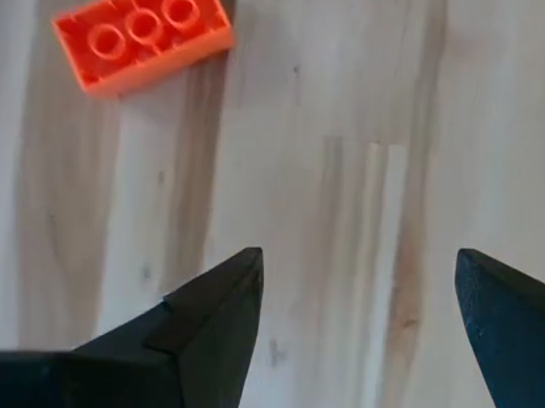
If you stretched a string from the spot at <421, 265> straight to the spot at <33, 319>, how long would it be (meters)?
0.175 m.

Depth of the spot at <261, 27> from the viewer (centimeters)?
19.7 cm.

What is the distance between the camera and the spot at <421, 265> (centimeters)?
19.4 cm.

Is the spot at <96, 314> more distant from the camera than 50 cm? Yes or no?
No.

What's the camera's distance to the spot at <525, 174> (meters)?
0.189 m.

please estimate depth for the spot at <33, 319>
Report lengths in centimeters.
20.4 cm.

